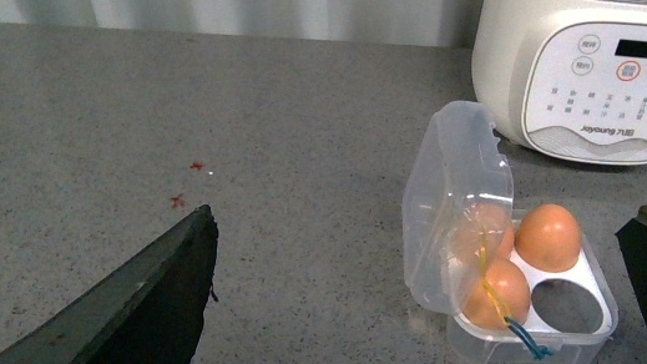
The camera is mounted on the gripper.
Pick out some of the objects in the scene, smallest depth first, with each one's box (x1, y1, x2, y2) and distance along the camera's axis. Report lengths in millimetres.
1. brown egg: [449, 202, 514, 264], 230 mm
2. brown egg: [462, 258, 531, 330], 278 mm
3. brown egg: [515, 204, 581, 273], 320 mm
4. brown egg: [496, 223, 515, 259], 324 mm

